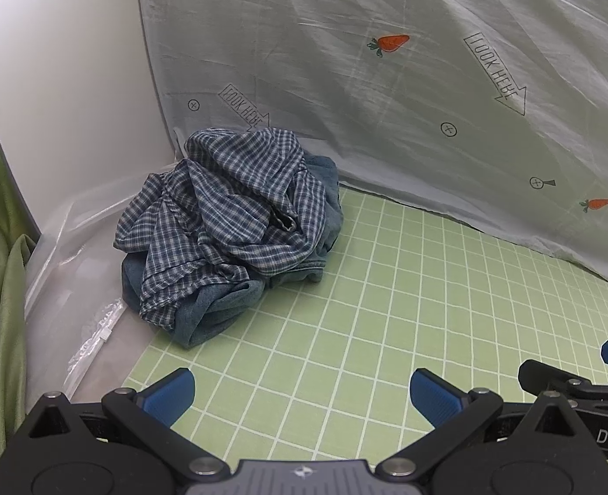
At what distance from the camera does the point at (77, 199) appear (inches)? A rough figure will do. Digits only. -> 19
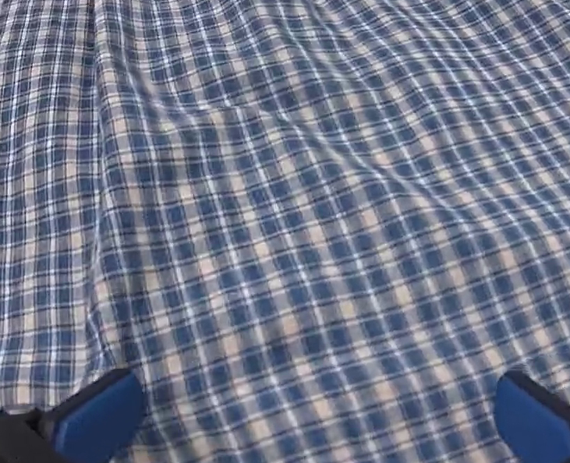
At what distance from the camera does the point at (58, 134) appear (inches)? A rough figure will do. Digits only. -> 8
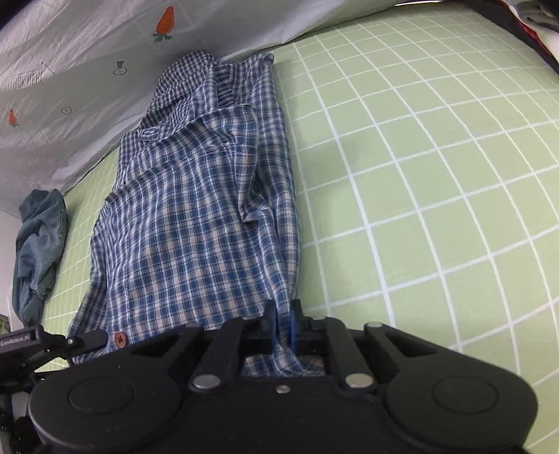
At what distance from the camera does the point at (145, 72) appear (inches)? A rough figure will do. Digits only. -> 15
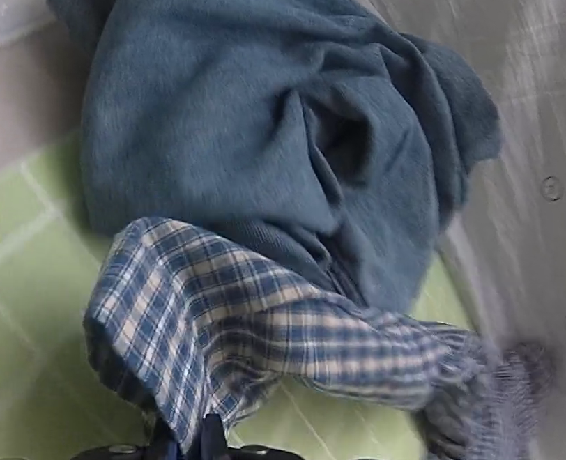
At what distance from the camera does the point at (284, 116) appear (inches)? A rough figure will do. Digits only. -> 10
